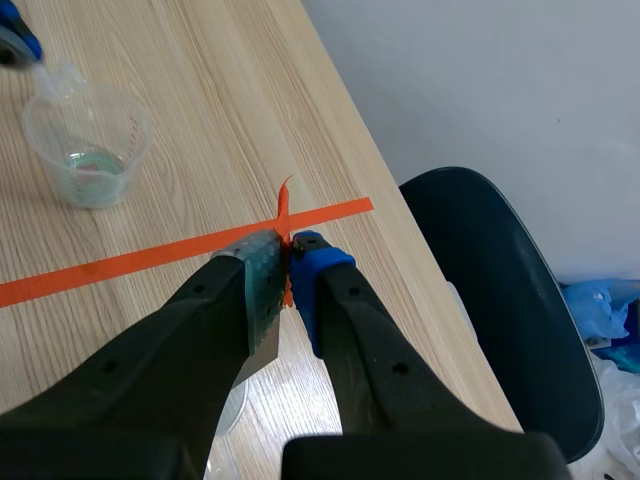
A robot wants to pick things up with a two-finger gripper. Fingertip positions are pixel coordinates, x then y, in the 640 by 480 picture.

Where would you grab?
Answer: [[115, 154], [164, 173]]

